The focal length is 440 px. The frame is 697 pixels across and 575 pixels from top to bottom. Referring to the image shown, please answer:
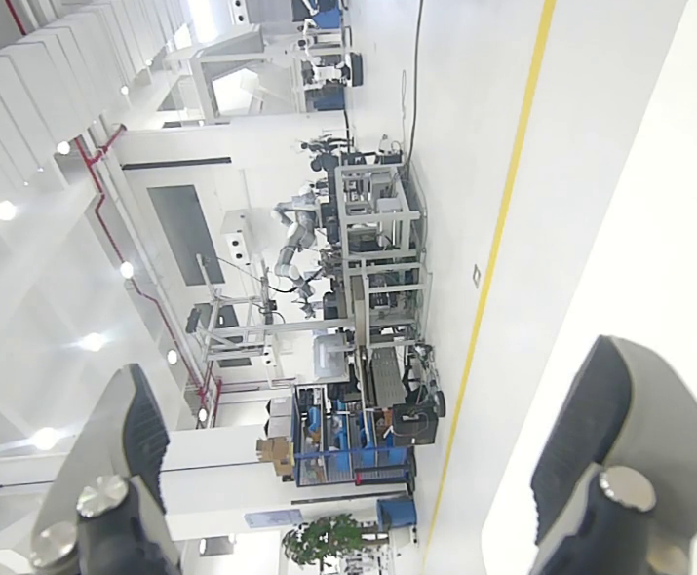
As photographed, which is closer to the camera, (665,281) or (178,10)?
(665,281)

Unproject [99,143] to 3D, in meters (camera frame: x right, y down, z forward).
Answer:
(-4.217, -2.366, 7.756)

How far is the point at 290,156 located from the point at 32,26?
13.303 ft

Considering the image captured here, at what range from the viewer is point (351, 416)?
5.541 meters

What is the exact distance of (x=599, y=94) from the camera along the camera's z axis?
1484 millimetres

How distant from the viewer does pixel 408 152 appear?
14.969 ft

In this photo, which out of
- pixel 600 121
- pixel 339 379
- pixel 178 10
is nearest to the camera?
pixel 600 121

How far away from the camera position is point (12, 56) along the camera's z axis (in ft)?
16.526

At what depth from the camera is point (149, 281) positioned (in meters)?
8.702

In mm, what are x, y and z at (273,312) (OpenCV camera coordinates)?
(-860, 327, 5030)

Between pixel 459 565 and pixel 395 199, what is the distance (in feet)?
10.977

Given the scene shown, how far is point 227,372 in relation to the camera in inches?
345.40

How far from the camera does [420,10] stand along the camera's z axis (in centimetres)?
379.8

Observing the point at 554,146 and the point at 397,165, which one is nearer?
the point at 554,146

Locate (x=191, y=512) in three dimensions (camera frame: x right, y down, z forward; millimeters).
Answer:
(-2127, 3068, 5579)

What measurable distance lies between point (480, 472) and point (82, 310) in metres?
6.759

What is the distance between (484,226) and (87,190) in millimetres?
6410

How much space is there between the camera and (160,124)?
8.874 metres

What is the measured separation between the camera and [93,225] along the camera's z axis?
7616 millimetres

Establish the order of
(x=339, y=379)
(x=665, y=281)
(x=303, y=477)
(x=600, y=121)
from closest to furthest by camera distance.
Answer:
(x=665, y=281), (x=600, y=121), (x=339, y=379), (x=303, y=477)

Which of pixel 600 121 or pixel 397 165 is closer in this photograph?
pixel 600 121

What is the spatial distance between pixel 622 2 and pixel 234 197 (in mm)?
8302

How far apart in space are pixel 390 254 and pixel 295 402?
9.189ft
